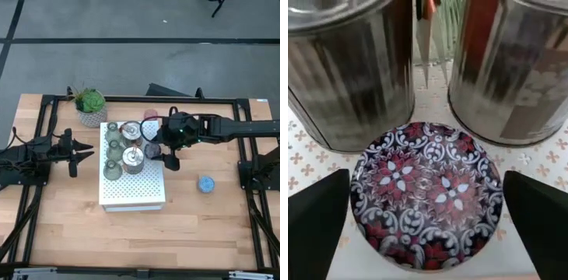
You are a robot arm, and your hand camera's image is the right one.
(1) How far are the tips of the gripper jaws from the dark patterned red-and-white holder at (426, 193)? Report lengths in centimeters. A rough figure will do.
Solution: 2 cm
